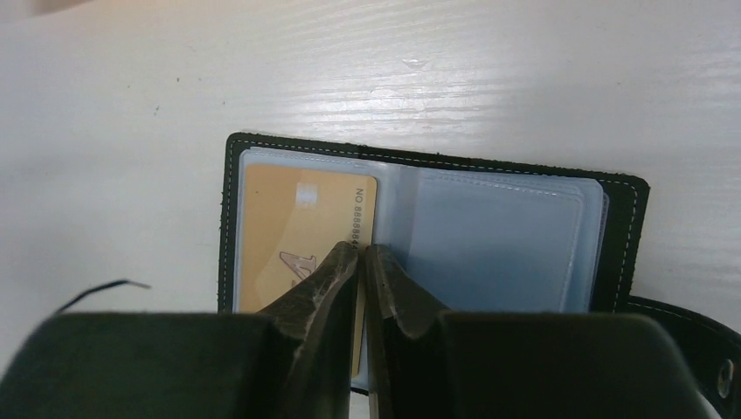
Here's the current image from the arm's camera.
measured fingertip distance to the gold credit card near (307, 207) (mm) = 29
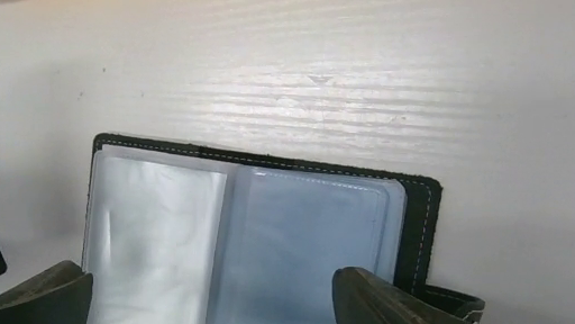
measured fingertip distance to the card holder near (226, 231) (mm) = 61
